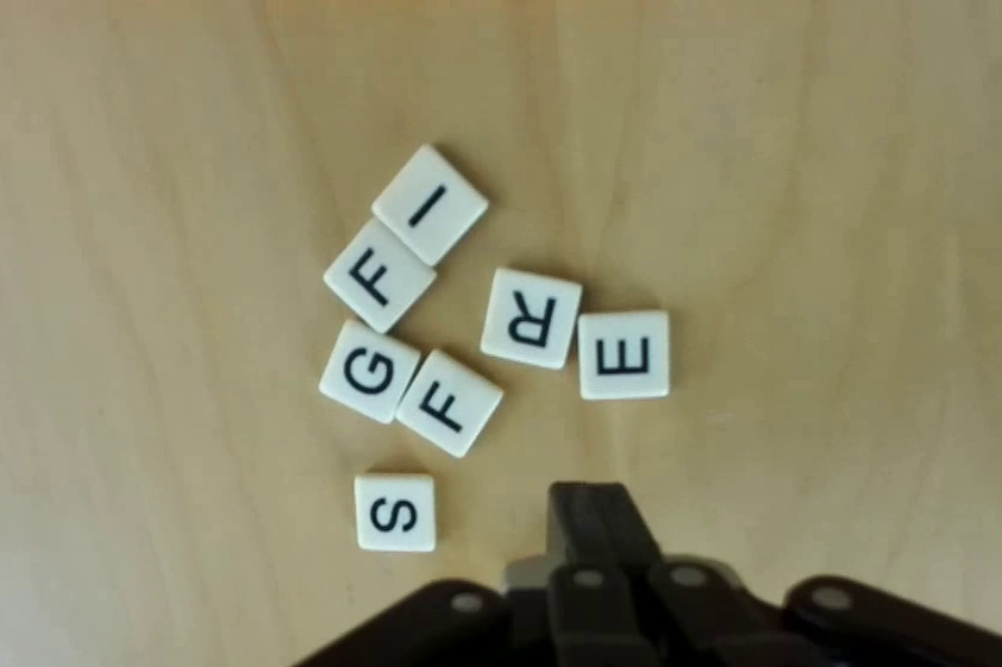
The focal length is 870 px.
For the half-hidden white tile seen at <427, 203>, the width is 1.8 centimetres.
